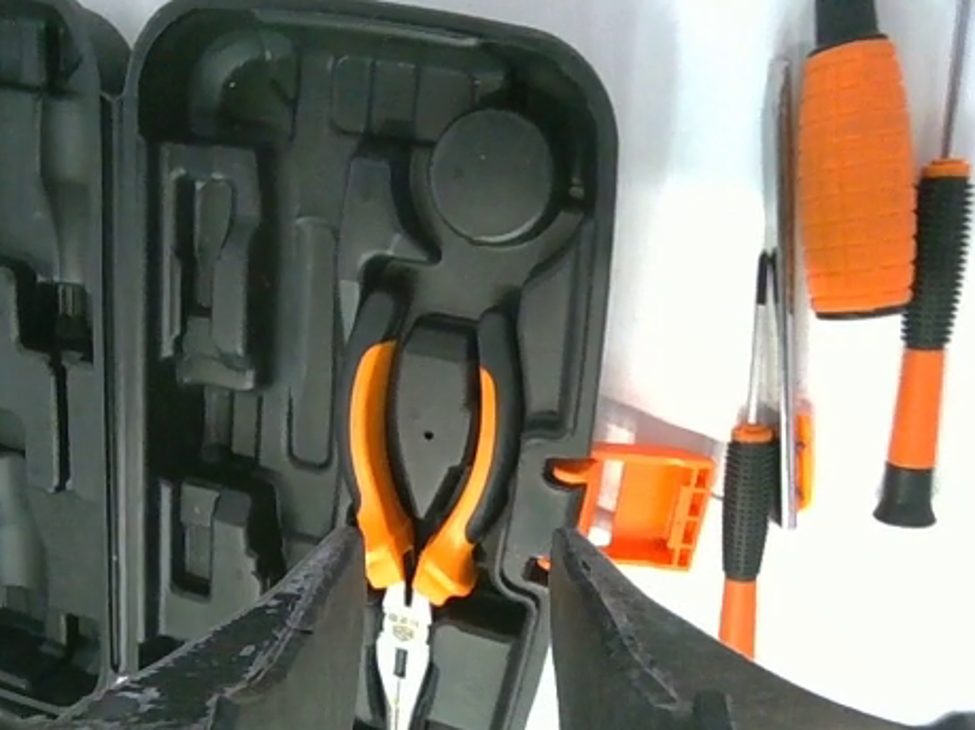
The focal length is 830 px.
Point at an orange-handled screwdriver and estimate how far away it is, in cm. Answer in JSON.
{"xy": [857, 221], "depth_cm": 19.7}
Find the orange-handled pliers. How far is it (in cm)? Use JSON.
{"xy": [447, 567], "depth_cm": 25.4}
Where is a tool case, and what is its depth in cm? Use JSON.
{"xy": [88, 257], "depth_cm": 27.8}
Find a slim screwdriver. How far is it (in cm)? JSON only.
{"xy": [948, 179], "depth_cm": 20.1}
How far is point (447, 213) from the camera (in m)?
0.232
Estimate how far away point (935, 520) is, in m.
0.225
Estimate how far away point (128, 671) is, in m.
0.300
